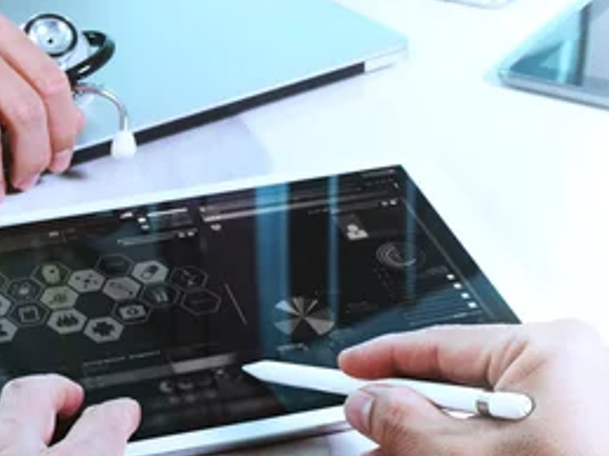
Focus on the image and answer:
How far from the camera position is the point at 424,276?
0.72 m

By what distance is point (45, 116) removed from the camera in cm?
80

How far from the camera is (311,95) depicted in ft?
3.07

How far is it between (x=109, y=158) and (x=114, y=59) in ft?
0.31

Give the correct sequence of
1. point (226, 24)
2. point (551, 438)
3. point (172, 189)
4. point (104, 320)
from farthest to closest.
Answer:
point (226, 24), point (172, 189), point (104, 320), point (551, 438)

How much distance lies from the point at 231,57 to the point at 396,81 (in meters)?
0.12

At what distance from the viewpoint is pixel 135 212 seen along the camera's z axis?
78cm

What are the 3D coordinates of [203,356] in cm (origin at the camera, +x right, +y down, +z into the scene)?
(-5, 7, 65)

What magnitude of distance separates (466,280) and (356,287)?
0.06 meters

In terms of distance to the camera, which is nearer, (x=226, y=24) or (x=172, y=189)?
(x=172, y=189)

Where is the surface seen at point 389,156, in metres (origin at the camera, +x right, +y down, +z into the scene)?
(0.05, -0.05, 0.84)

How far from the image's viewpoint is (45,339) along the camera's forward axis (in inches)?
26.2

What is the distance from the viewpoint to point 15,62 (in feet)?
2.67

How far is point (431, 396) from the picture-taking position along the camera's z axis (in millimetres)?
581

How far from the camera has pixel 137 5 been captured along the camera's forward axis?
101 centimetres

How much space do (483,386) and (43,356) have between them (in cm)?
23

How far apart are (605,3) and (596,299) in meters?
0.41

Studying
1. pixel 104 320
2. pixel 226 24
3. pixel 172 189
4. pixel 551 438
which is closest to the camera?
pixel 551 438

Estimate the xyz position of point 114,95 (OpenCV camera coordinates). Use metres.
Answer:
(-0.13, -0.09, 0.88)

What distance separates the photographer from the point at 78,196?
81 centimetres

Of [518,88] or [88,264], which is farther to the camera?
[518,88]

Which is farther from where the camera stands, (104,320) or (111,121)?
(111,121)

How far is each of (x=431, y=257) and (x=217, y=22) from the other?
0.33m
